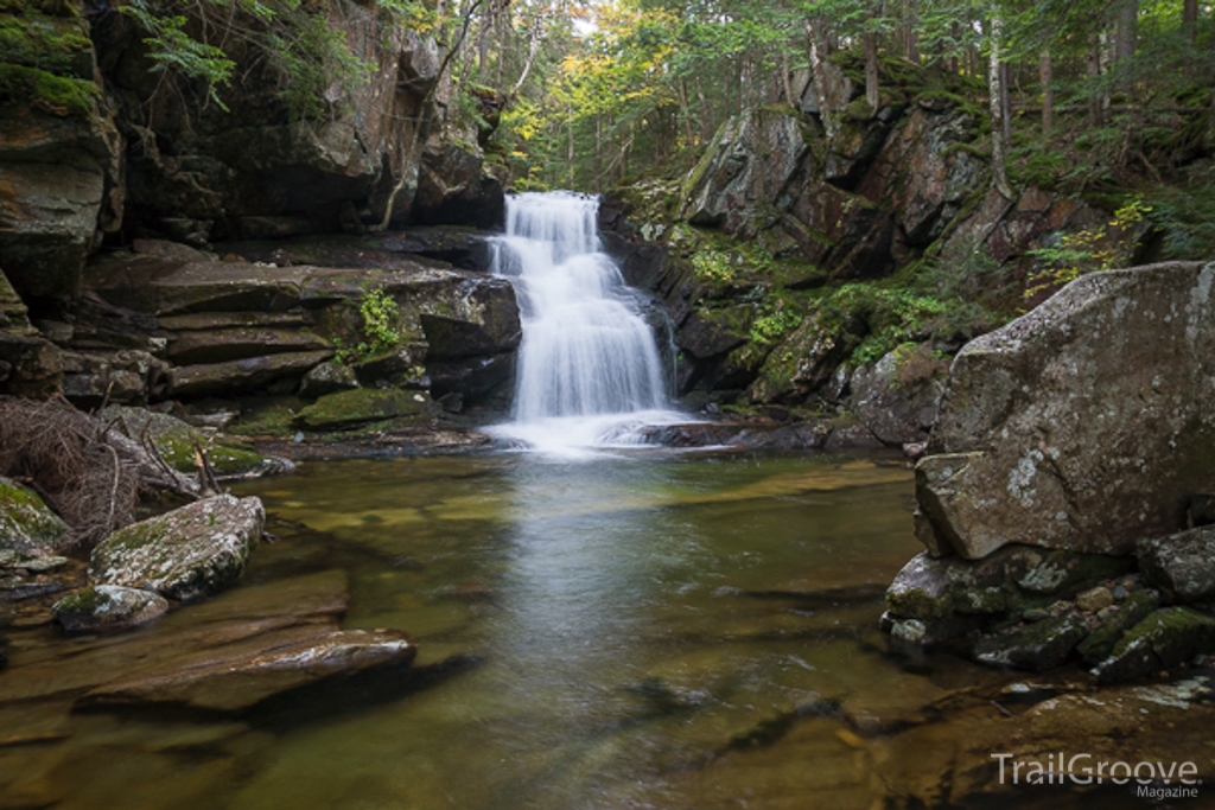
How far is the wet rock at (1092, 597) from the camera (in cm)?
368.8
